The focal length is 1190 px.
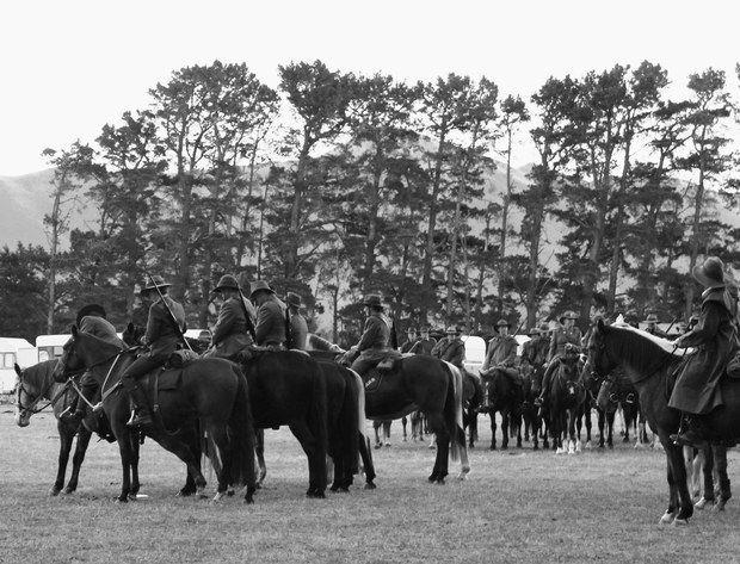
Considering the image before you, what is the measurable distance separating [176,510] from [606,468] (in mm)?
9951

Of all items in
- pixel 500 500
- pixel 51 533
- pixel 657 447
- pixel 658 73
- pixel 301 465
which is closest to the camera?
pixel 51 533

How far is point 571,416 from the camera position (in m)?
26.1

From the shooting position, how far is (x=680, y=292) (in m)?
60.1

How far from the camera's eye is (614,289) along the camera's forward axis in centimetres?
5878

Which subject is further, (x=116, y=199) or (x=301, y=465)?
(x=116, y=199)

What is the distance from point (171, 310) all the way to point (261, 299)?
1.87 metres

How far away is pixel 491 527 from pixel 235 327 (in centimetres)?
536

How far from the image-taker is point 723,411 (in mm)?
13562

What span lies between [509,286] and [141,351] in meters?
47.9

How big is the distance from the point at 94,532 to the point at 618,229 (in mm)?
49167

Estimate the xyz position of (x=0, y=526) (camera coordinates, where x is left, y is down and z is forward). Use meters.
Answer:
(4.14, 2.74, 13.29)

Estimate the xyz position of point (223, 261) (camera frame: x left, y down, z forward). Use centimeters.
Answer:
(723, -100, 5866)

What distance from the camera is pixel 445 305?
63.2 m

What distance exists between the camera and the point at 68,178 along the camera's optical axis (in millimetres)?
66375

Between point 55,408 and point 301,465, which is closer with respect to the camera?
point 55,408

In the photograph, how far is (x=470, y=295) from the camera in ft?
213

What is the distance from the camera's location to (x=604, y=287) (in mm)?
59906

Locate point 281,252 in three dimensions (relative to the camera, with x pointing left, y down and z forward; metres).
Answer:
(4.39, -1.47, 58.59)

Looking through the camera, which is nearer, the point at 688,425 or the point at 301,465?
the point at 688,425

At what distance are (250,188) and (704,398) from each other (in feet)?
161

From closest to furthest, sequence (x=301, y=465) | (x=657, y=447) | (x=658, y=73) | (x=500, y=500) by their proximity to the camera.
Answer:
1. (x=500, y=500)
2. (x=301, y=465)
3. (x=657, y=447)
4. (x=658, y=73)

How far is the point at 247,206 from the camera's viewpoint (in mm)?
60875
